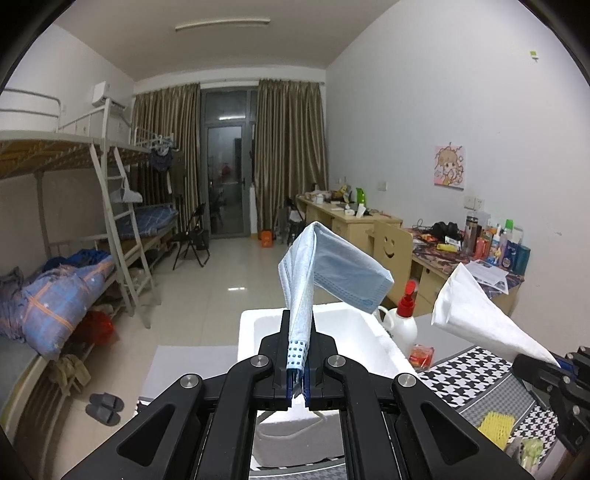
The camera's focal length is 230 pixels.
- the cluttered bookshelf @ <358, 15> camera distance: cluttered bookshelf not found
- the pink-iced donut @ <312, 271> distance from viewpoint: not in the image
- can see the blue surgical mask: true
